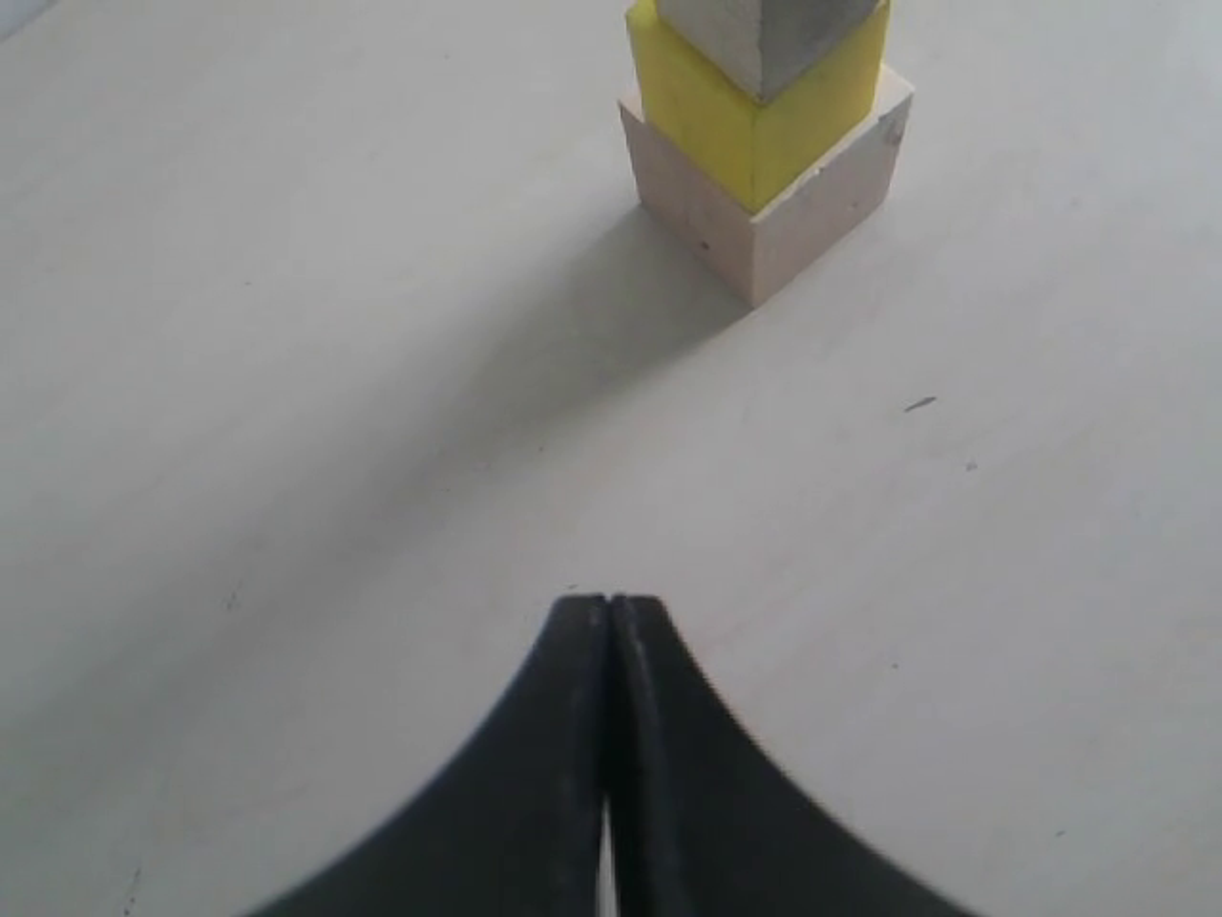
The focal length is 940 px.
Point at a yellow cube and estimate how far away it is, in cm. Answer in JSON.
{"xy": [753, 148], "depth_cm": 30.4}
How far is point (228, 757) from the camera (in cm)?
39.1
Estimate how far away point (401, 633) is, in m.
0.396
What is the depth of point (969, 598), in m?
0.368
